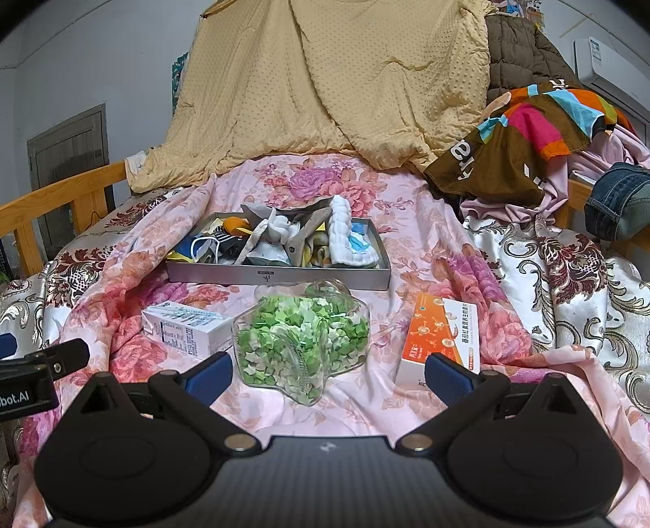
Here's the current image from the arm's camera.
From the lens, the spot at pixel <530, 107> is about 47.3 centimeters away.
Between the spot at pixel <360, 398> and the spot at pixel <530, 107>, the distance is 68.2 centimeters.
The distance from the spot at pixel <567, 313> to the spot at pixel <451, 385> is 31.3 centimeters.
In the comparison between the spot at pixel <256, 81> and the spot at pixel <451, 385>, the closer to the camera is the spot at pixel <451, 385>.
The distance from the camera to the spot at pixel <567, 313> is 28.8 centimeters.
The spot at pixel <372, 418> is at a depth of 24.0 centimeters.
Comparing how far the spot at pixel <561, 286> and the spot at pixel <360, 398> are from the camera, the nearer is the spot at pixel <360, 398>.
